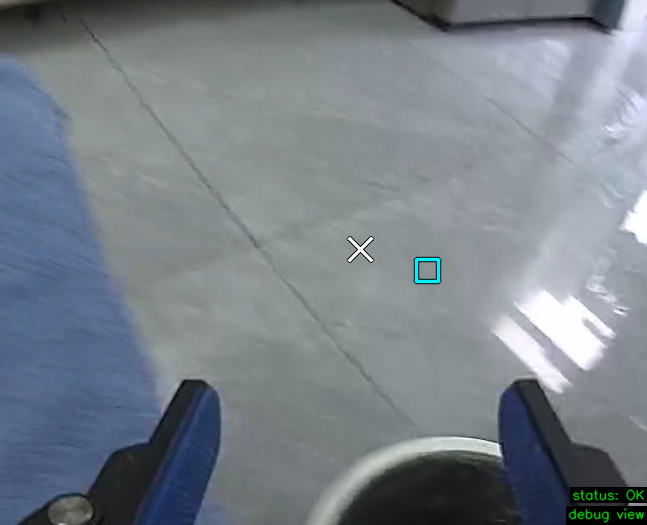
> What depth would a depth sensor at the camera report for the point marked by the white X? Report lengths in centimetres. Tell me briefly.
About 102.4 cm.
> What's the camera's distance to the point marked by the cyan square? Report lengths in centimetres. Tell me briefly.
The point marked by the cyan square sits about 101.6 cm away.
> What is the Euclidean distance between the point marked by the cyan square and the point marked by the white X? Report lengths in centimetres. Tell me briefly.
My estimate is 11.7 cm.
